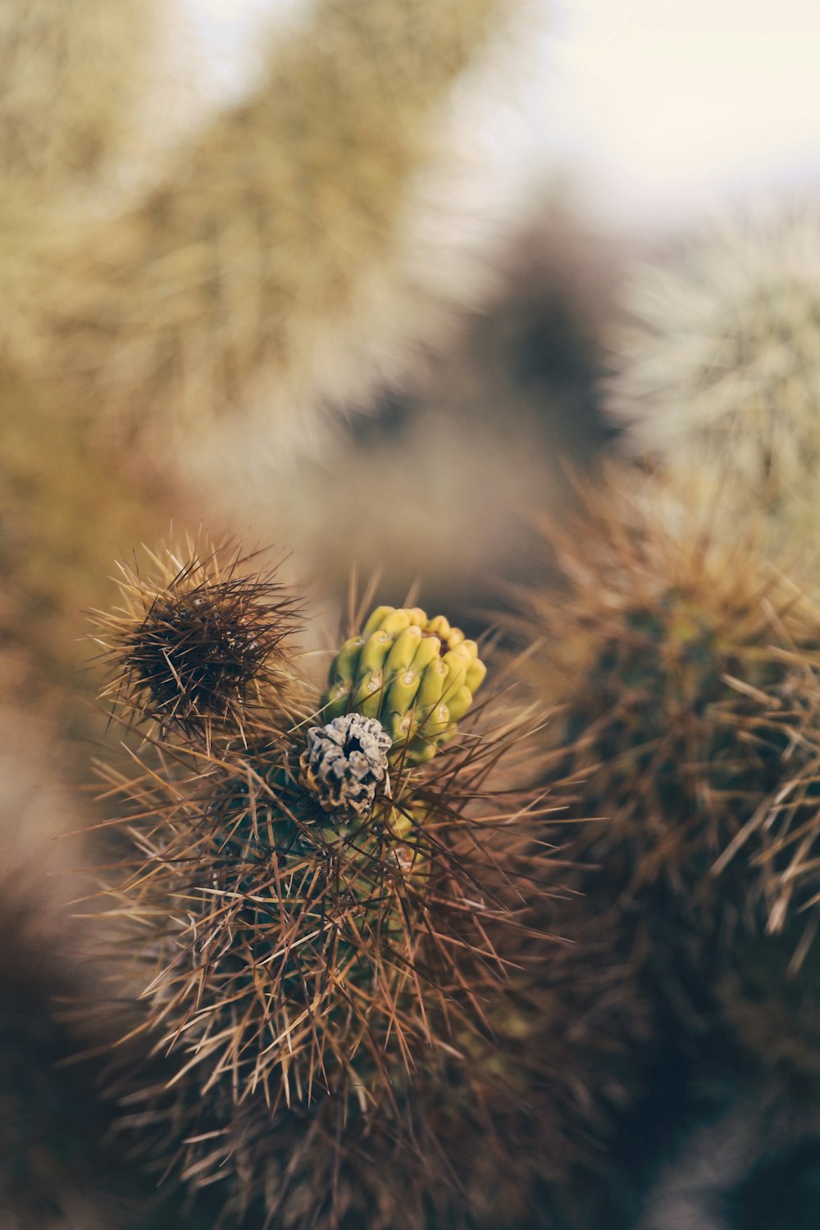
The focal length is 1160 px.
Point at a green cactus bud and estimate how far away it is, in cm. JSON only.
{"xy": [407, 679], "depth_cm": 19.8}
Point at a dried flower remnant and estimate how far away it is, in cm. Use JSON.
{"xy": [346, 763], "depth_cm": 19.1}
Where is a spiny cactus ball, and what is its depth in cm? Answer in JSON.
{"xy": [194, 640], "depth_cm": 18.9}
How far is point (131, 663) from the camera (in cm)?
19.2
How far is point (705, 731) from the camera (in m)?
0.276
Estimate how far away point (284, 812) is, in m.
0.195
